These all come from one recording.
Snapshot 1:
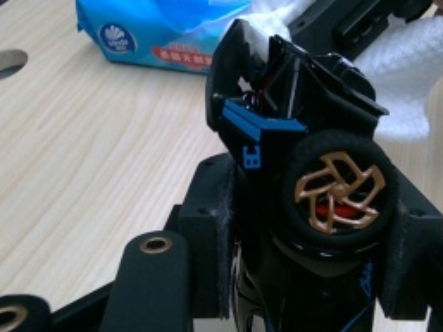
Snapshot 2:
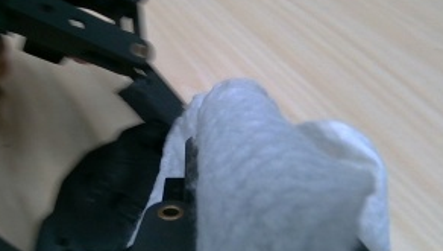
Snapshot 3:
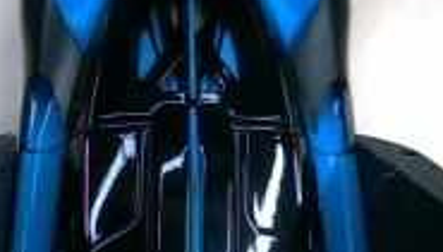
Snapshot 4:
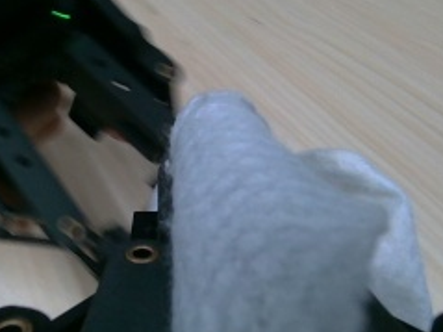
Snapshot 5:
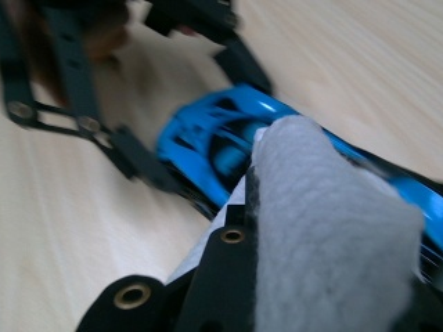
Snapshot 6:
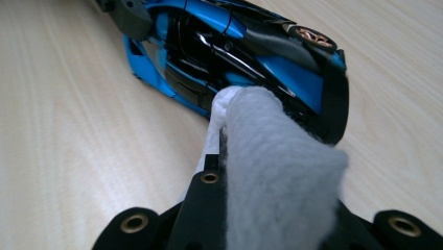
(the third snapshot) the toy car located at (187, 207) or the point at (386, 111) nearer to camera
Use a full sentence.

Out of the toy car located at (187, 207) and the point at (386, 111), closest to the camera is the toy car located at (187, 207).

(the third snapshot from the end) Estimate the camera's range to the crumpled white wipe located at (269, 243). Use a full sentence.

In camera coordinates, the crumpled white wipe located at (269, 243) has a depth of 6.7cm.

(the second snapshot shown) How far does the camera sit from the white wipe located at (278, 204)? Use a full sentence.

The distance between the lens and the white wipe located at (278, 204) is 6.5cm.

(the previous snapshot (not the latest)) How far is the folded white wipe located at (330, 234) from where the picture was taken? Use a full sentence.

From the lens, the folded white wipe located at (330, 234) is about 6.1cm away.

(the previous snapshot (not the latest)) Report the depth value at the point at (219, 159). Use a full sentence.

The photo places the point at (219, 159) at a depth of 13.3cm.

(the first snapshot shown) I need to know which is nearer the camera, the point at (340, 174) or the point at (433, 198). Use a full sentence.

In the comparison between the point at (340, 174) and the point at (433, 198), the closer to the camera is the point at (340, 174).

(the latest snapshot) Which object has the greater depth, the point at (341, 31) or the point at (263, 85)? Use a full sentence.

Looking at the point at (341, 31) and the point at (263, 85), the one further back is the point at (341, 31).

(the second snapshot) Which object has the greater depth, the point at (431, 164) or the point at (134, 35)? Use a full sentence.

Of the point at (431, 164) and the point at (134, 35), the one farther from the camera is the point at (431, 164).

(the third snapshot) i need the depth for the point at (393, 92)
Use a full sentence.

The scene depth at the point at (393, 92) is 13.3cm.

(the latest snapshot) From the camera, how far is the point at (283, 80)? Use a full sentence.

Measured from the camera, the point at (283, 80) is 9.4cm away.

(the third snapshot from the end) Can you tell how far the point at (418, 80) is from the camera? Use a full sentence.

The point at (418, 80) sits 26.9cm from the camera.

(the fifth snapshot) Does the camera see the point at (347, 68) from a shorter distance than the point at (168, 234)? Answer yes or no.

No

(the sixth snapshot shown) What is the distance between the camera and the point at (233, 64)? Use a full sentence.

Judging by eye, the point at (233, 64) is 9.7cm from the camera.

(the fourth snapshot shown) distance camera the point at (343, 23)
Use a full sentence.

The point at (343, 23) has a depth from the camera of 30.6cm.

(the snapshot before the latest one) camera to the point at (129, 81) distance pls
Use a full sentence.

The distance between the camera and the point at (129, 81) comes out to 20.7cm.

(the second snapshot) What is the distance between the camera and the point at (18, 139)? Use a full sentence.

Along the camera's viewing axis, the point at (18, 139) is 15.3cm out.

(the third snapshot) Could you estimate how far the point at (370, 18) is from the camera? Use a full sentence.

The estimated depth of the point at (370, 18) from the camera is 13.7cm.

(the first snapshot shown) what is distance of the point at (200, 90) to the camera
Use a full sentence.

The point at (200, 90) sits 31.0cm from the camera.

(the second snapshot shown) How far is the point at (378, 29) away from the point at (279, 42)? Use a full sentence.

The estimated distance from the point at (279, 42) to the point at (378, 29) is 7.8cm.

